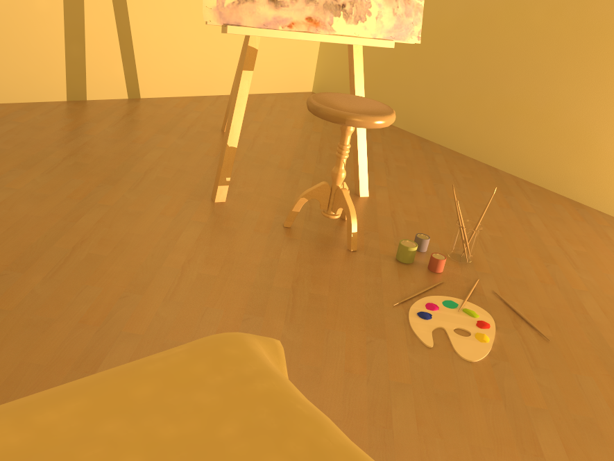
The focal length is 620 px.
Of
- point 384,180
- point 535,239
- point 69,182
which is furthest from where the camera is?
point 384,180

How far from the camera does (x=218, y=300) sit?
1.99m

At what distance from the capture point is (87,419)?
88 centimetres

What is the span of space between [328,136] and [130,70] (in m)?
1.33

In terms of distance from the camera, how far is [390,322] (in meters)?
2.04

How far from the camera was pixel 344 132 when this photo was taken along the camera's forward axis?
2402 millimetres

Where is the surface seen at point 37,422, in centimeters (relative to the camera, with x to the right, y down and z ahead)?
(-38, 27, 86)

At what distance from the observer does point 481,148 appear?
3.89m

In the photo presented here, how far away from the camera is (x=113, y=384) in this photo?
947mm

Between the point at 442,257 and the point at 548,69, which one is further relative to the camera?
the point at 548,69

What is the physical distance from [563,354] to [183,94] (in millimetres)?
3052

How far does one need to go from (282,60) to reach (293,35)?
2128 mm

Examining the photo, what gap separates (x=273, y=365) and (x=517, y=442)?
0.87 metres

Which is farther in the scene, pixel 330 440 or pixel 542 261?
pixel 542 261

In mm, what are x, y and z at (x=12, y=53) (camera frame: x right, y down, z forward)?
(-1637, -982, 3377)

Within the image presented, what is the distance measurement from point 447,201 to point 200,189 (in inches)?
49.5

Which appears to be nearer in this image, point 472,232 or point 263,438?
point 263,438

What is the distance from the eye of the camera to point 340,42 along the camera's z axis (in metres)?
2.66

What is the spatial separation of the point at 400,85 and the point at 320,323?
2728 mm

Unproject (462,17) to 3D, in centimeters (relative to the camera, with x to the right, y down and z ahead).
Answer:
(97, -132, 383)

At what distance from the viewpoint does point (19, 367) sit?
1559 millimetres

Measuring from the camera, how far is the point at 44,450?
2.68ft

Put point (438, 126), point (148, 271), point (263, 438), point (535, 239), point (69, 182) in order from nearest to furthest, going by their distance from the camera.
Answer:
point (263, 438) → point (148, 271) → point (69, 182) → point (535, 239) → point (438, 126)
